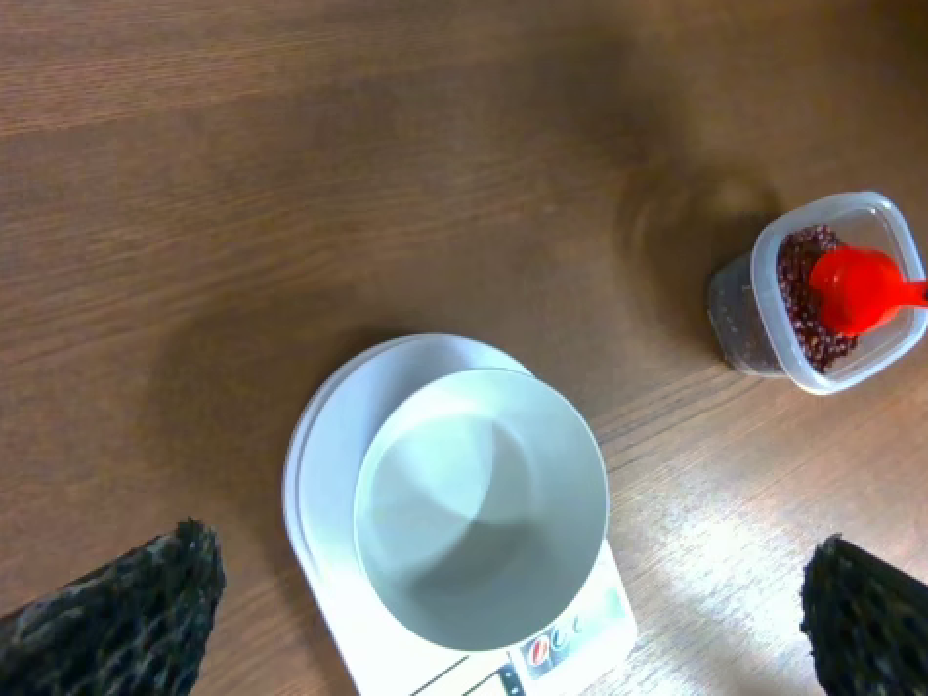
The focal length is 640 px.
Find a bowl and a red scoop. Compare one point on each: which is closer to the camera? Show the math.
Bowl: at (481, 499), depth ≈ 31.9 cm
Red scoop: at (860, 284), depth ≈ 41.8 cm
Compare the depths: 31.9 < 41.8
Closer: bowl
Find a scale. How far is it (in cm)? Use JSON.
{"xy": [399, 665], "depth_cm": 30.6}
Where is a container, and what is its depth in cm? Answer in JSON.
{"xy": [864, 217], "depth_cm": 46.5}
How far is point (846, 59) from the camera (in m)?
0.585
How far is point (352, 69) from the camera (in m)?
0.367
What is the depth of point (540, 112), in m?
0.420
